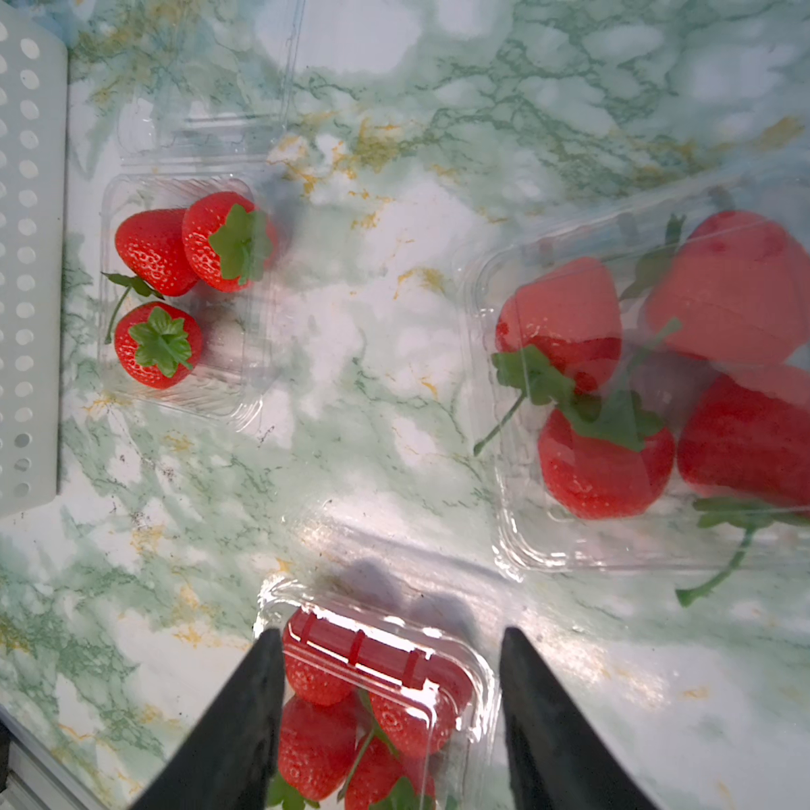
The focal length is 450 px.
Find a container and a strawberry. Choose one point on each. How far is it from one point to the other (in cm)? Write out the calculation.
Container: pixel (742, 291), depth ≈ 12.1 cm
Strawberry: pixel (158, 333), depth ≈ 21.5 cm
Offset in the image plane ≈ 20.2 cm
Depth offset = 21.5 − 12.1 = 9.4 cm
Straight-line distance = √(offset in the image plane² + depth offset²) = √(20.2² + 9.4²) = 22.3 cm
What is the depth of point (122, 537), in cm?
28.4
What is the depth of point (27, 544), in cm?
33.2
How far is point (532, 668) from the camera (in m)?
0.08
